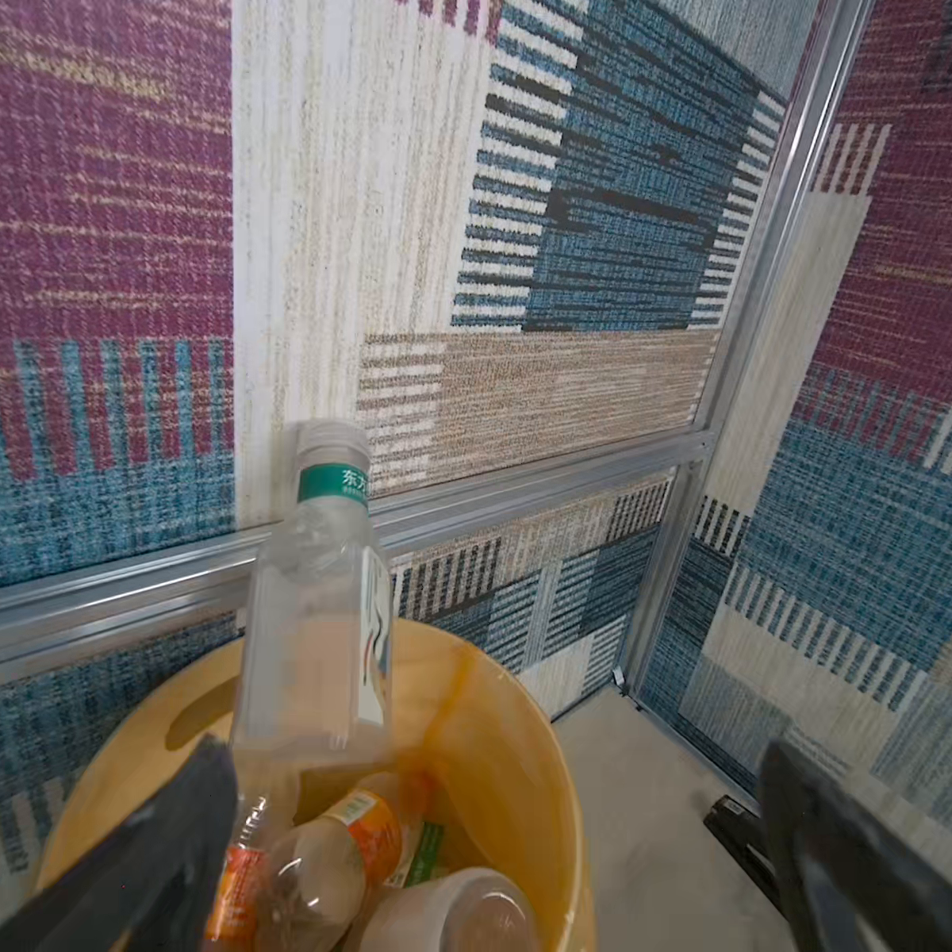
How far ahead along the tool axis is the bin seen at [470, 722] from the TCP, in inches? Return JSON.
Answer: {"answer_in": 7.9}
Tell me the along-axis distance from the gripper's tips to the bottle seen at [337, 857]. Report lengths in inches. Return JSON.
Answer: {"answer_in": 5.4}
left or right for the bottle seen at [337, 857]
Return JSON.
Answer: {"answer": "left"}
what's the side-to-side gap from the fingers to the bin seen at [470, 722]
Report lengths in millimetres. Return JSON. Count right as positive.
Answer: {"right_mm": -15}
